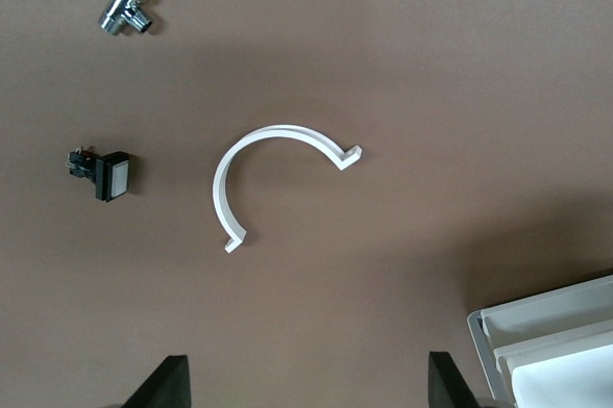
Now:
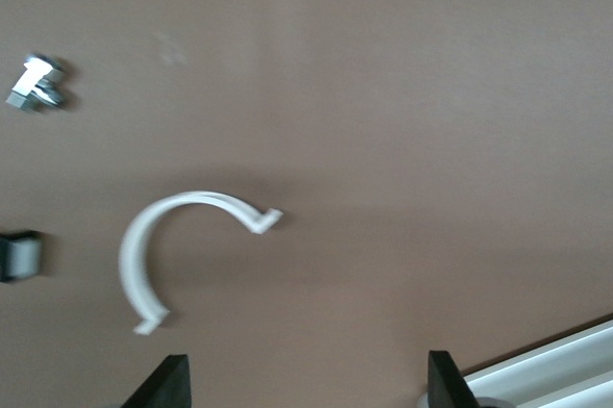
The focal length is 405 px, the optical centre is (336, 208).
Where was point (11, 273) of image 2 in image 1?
[112, 194]
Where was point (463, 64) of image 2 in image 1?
[571, 7]
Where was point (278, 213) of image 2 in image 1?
[361, 151]
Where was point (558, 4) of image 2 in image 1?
out of view
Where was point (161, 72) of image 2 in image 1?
out of view
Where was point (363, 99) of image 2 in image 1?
[460, 40]
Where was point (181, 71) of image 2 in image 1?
out of view
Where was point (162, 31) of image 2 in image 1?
out of view
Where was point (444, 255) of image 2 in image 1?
[513, 198]
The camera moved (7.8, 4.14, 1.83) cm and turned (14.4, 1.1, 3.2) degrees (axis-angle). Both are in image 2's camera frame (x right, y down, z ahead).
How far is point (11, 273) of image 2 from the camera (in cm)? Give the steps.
Same point in image 1: (112, 194)
Lens distortion: small
Without the rotation = (112, 194) rotated by (-14.4, -1.1, -3.2) degrees = (98, 311)
Parallax in x = 98 − 11 = 87 px
Pixels from centre = 98 − 336 = -238 px
Depth = (focal length × move right − pixels from centre × move ahead) ÷ parallax = (405 × 7.8 − (-238) × 1.83) ÷ 87 = (3159 − (-435.54)) ÷ 87 = 3594.54 ÷ 87 = 41.3 cm
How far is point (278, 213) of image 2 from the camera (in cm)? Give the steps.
Same point in image 1: (361, 151)
Lens distortion: small
Without the rotation = (361, 151) rotated by (-14.4, -1.1, -3.2) degrees = (353, 252)
Parallax in x = 353 − 278 = 75 px
Pixels from centre = 353 − 336 = 17 px
Depth = (focal length × move right − pixels from centre × move ahead) ÷ parallax = (405 × 7.8 − 17 × 1.83) ÷ 75 = (3159 − 31.11) ÷ 75 = 3127.89 ÷ 75 = 41.7 cm
